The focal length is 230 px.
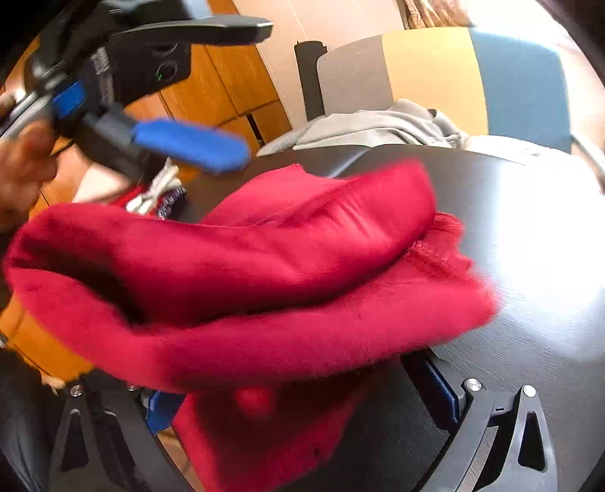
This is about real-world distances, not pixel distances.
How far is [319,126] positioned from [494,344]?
37.66 inches

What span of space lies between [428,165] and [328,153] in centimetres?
24.1

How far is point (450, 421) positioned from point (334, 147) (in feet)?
1.804

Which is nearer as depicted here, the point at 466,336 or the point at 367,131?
the point at 466,336

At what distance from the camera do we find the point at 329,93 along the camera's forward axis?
0.915m

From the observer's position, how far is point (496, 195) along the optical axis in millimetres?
204

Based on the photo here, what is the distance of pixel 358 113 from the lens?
741 millimetres

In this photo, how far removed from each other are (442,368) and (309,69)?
1.378 metres

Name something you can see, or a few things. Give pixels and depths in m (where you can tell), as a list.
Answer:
- black round table [529, 303]
- grey garment [378, 125]: 0.648 m
- red garment [265, 273]

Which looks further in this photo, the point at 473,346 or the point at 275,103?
the point at 275,103

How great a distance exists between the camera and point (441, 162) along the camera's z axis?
0.297 m

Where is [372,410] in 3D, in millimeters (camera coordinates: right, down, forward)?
(43, 88, 117)

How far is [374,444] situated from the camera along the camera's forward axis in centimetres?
10.0

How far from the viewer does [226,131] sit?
1.150 meters

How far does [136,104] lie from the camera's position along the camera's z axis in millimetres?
731

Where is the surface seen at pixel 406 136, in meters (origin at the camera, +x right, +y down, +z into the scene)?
(0.325, -0.399, 0.589)

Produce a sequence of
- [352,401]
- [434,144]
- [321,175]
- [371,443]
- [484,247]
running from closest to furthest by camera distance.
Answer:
[371,443] → [352,401] → [484,247] → [321,175] → [434,144]

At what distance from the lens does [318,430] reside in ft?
0.372
